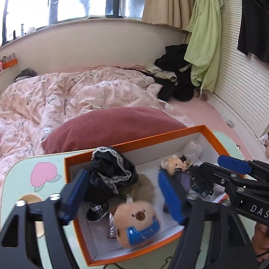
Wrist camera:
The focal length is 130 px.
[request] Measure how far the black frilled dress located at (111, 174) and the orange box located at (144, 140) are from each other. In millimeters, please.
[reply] 67
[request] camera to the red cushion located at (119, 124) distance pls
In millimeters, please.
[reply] 273
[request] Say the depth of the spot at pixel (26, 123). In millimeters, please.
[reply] 478
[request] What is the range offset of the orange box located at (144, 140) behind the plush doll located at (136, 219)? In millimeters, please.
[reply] 68
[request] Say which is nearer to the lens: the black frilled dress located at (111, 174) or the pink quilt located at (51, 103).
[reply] black frilled dress
